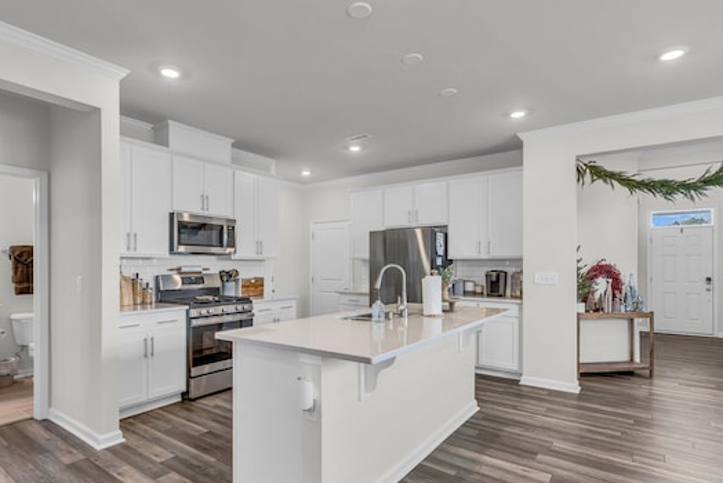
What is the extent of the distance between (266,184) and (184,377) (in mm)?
2463

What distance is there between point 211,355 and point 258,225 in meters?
1.70

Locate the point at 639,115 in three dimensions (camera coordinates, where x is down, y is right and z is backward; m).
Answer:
(-1.13, 2.50, -4.00)

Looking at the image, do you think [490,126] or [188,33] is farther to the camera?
[490,126]

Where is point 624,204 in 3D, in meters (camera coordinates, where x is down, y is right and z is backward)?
(-0.47, 3.47, -5.80)

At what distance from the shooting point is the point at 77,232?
10.2 ft

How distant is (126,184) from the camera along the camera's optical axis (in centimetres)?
375

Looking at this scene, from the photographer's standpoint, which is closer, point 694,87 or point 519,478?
point 519,478

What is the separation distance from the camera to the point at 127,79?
10.5 feet

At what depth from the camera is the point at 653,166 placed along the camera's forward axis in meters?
6.19

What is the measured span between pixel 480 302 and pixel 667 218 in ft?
17.2

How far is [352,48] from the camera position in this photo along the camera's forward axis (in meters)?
2.81

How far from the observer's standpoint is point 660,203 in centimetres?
787

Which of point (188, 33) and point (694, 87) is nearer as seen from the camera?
point (188, 33)

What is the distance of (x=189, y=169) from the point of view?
14.1 feet

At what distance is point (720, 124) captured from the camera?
3722mm

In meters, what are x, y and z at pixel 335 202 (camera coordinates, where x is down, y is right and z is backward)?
(-0.63, -0.43, -6.98)

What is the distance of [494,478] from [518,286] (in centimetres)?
298

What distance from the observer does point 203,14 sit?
2400 mm

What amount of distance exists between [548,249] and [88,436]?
4.38 metres

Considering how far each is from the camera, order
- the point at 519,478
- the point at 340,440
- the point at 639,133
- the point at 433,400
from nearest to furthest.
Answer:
the point at 340,440 < the point at 519,478 < the point at 433,400 < the point at 639,133

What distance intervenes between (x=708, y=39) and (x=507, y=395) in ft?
10.4

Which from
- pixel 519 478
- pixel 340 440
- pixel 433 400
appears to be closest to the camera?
pixel 340 440
